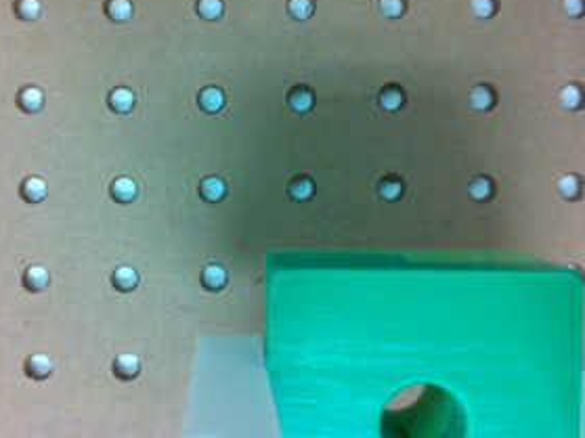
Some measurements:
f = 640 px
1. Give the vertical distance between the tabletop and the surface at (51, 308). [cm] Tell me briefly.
Relative to the tabletop, the height of the surface at (51, 308) is 0.0 centimeters.
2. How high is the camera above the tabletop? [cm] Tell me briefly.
The camera is 17.5 centimeters above the tabletop.
